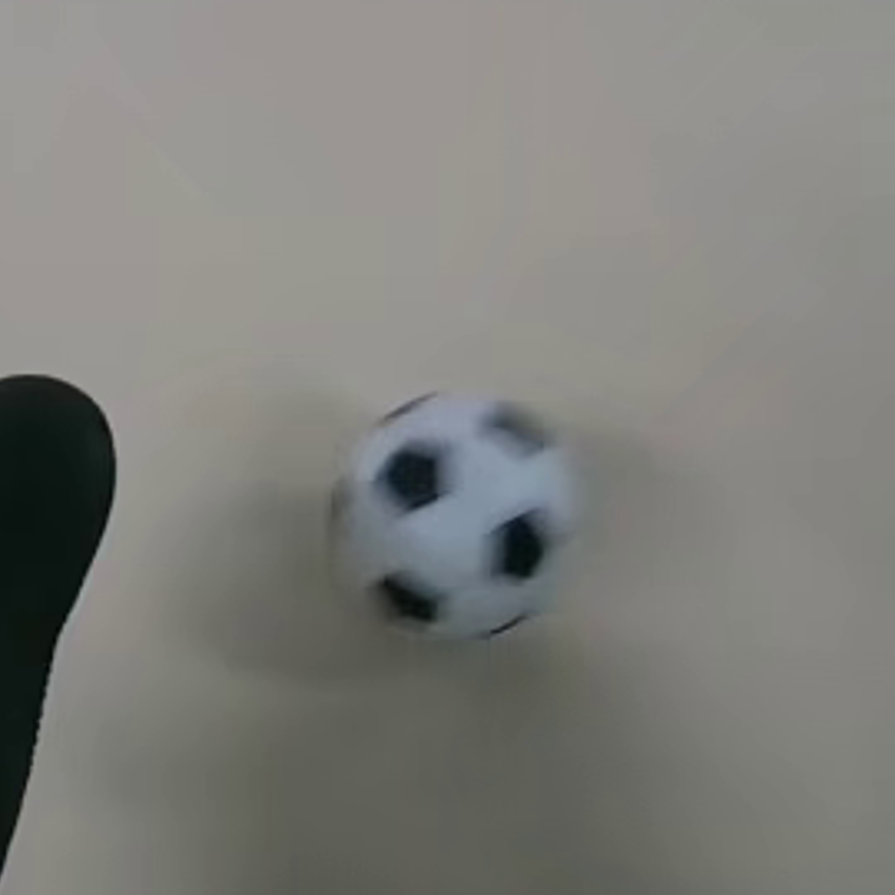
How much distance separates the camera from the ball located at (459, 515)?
about 4.6 in

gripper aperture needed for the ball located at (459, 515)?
about 0.8 in

